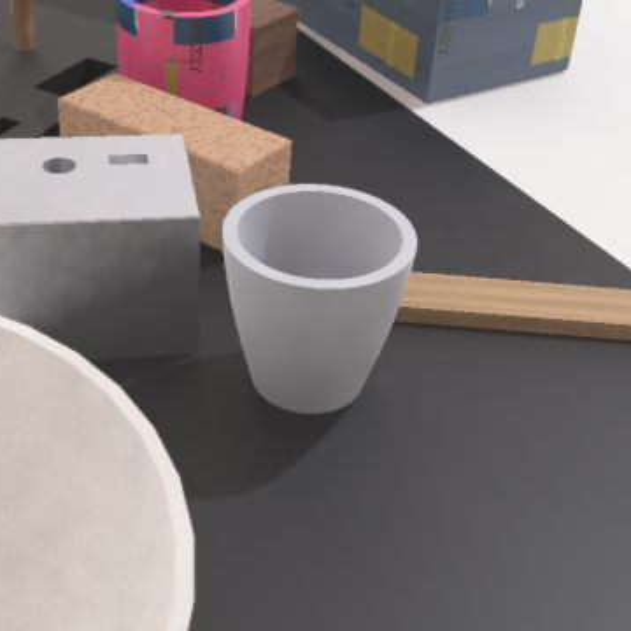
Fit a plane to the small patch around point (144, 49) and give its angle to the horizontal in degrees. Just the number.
89
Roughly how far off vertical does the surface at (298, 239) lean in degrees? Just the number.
9
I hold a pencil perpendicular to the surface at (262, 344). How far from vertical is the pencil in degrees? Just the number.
78
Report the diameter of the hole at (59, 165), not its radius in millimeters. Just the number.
9
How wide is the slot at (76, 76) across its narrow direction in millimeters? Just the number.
15
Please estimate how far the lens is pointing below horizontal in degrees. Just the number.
36
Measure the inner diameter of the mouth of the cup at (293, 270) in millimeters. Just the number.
42
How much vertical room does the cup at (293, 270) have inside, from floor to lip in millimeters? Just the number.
43
